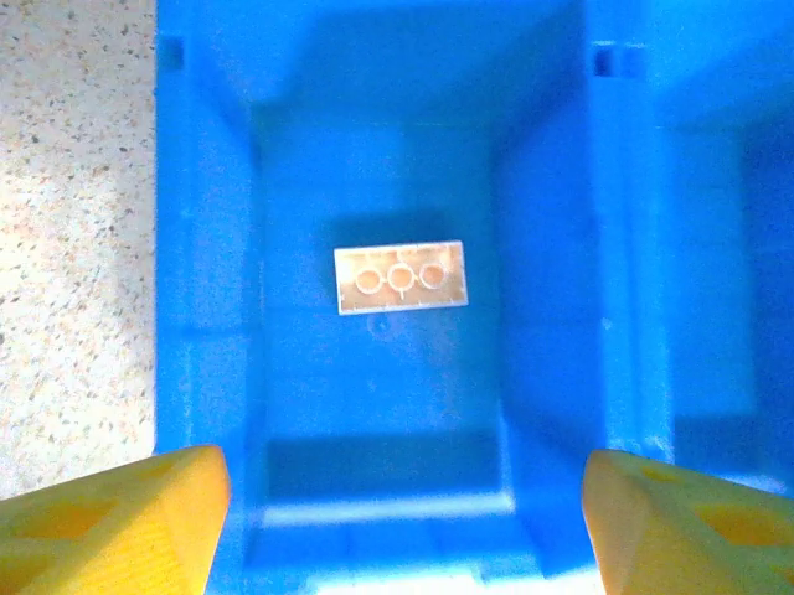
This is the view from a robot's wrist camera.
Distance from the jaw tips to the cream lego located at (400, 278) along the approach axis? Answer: Roughly 6.0 in
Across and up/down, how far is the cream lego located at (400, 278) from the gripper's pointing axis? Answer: 0.1 in left, then 1.1 in down
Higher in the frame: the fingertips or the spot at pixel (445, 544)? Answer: The fingertips
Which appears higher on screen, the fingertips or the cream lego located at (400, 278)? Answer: The cream lego located at (400, 278)
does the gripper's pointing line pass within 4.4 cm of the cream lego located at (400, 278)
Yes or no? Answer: Yes
